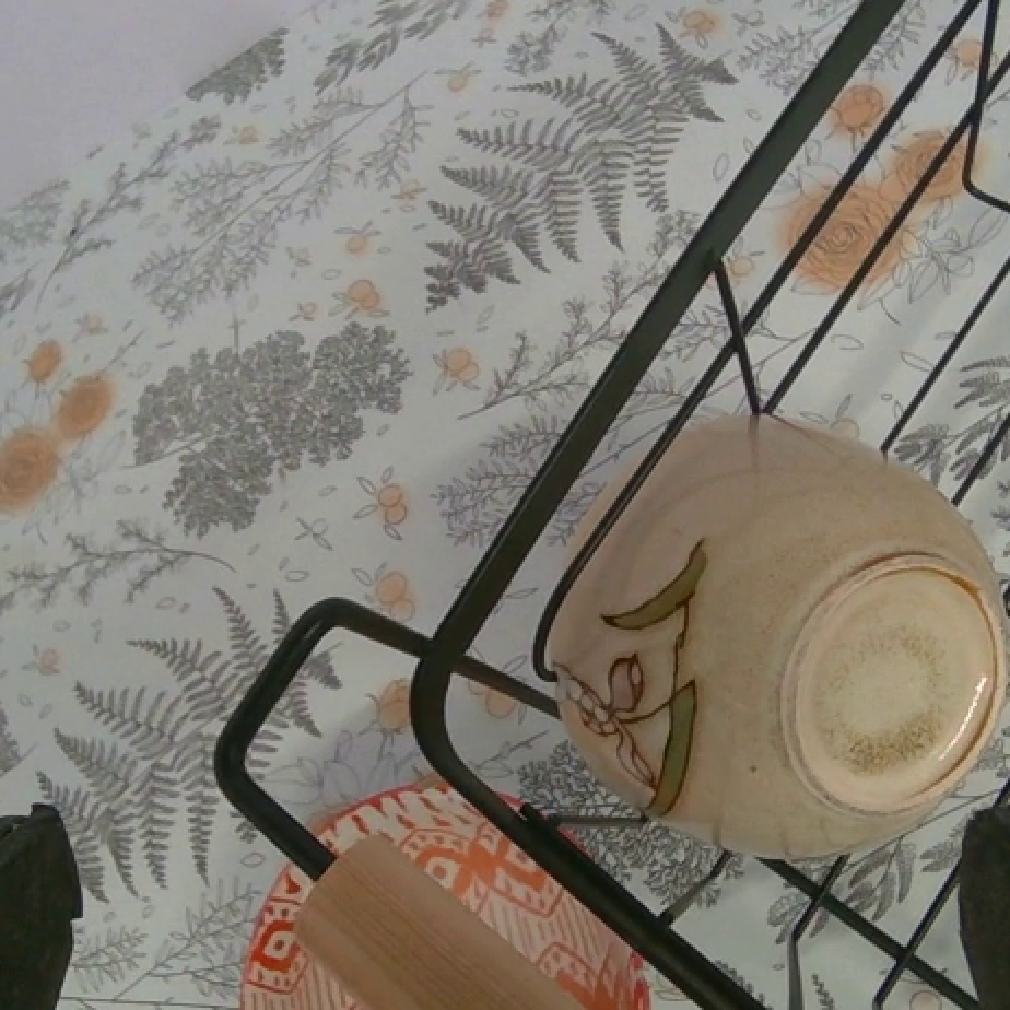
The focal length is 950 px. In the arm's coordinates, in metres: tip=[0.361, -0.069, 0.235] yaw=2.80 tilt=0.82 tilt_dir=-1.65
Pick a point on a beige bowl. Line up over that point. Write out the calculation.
Beige bowl: pixel (788, 654)
Going straight down, the gripper lands at: (709, 860)
Offset right in the image ≈ 0.029 m
Offset up in the image ≈ 0.040 m
Image right, in the arm's axes = (cos(yaw), sin(yaw)) = (cos(2.80), sin(2.80)) = (-0.942, 0.335)
Image up, in the arm's axes = (-sin(yaw), cos(yaw)) = (-0.335, -0.942)
Move = offset right × image right + offset up × image up = 0.029 × (-0.942, 0.335) + 0.040 × (-0.335, -0.942) = (-0.041, -0.028) m
New position = tip + move = (0.361, -0.069) + (-0.041, -0.028) = (0.320, -0.097) m
Length of the move = √((-0.041)² + (-0.028)²) = 0.050 m
Already lined up (within 0.02 m)? 0.050 ≥ 0.02, so no
